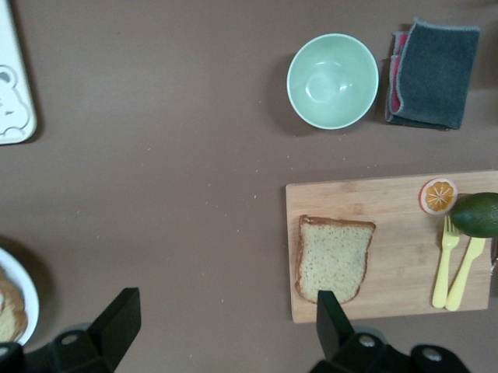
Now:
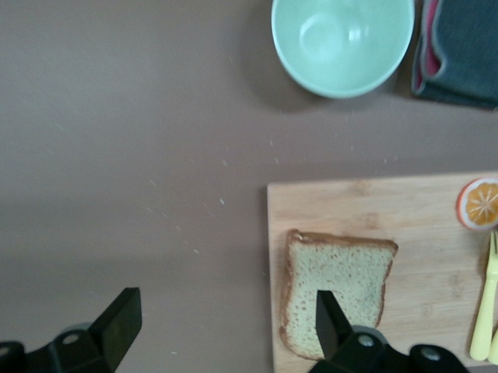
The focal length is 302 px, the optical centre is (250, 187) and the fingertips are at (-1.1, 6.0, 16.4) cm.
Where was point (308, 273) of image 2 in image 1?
[314, 244]
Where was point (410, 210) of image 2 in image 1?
[385, 201]
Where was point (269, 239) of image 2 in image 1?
[287, 222]
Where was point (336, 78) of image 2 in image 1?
[329, 116]
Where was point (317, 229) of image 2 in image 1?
[320, 215]
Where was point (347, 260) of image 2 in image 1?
[340, 235]
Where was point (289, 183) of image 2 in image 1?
[301, 184]
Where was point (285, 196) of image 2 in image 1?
[298, 193]
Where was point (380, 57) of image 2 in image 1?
[359, 102]
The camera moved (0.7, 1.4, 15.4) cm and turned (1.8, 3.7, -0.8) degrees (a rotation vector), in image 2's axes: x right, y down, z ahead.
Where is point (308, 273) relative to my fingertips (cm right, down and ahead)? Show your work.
Same point in image 1: (314, 244)
Lens distortion: small
Corrected for the turn = (314, 244) rotated by (-1.8, -3.7, 0.8) degrees = (293, 254)
Parallax in y = 254 − 273 = -19 px
Pixels from centre = 254 − 187 = 67 px
Depth = (focal length × move down − pixels from centre × move ahead) / parallax = (302 × 1.4 − 67 × 15.4) / (-19) = (422.8 − 1031.8) / (-19) = -609 / (-19) = 32.1 cm
Right of the camera = (x − centre x) × depth / focal length = (308 − 250) × 32.1 / 302 = 6.2 cm
Down from the camera = (y − centre y) × depth / focal length = (273 − 187) × 32.1 / 302 = 9.1 cm
From the fingertips = (right, down, depth) − fingertips = (6.2, 9.1, 32.1) − (-1.1, 6.0, 16.4) = (7.3, 3.1, 15.7) cm
Between the fingers? no
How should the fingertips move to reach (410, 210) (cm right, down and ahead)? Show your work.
Same point in image 1: (385, 201)
Lens distortion: small
Corrected for the turn = (385, 201) rotated by (-1.8, -3.7, 0.8) degrees = (362, 212)
Parallax in x = 362 − 410 = -48 px
Pixels from centre = 362 − 250 = 112 px
Depth = (focal length × move right − pixels from centre × move ahead) / parallax = (302 × 0.7 − 112 × 15.4) / (-48) = (211.4 − 1724.8) / (-48) = -1513.4 / (-48) = 31.5 cm
Right of the camera = (x − centre x) × depth / focal length = (410 − 250) × 31.5 / 302 = 16.7 cm
Down from the camera = (y − centre y) × depth / focal length = (210 − 187) × 31.5 / 302 = 2.4 cm
From the fingertips = (right, down, depth) − fingertips = (16.7, 2.4, 31.5) − (-1.1, 6.0, 16.4) = (17.8, -3.6, 15.1) cm
Between the fingers? no
